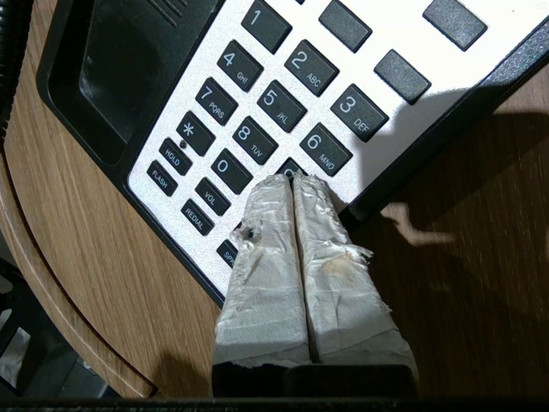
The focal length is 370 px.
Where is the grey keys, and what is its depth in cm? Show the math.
Location: (269, 103)
Endpoints: (265, 90), (297, 123)
Size in the image = sqrt((297 - 265)^2 + (123 - 90)^2) = 46 px
Physical size: about 1.5 cm
Distance = focal length * physical size / size in the image = 370 * 1.5 / 46 = 12.1 cm
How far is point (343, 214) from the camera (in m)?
0.120
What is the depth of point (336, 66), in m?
0.108
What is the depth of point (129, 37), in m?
0.142
